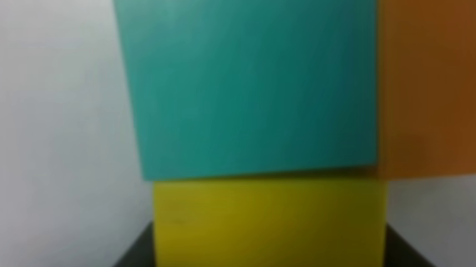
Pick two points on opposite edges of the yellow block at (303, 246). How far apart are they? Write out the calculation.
Physical size ≈ 4.3 cm
Opposite edges: (154, 246), (384, 246)
Size in pixels = 384 - 154 = 230 px
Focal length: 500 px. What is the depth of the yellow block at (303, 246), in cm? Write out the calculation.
Depth = focal length × physical size / size in pixels = 500 × 4.3 / 230 = 9.3 cm
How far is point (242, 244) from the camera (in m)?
0.095
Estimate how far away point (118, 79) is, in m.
0.109
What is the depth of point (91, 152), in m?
0.112
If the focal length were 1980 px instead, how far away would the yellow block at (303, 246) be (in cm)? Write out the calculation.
Depth = focal length × physical size / size in pixels = 1980 × 4.3 / 230 = 37.0 cm
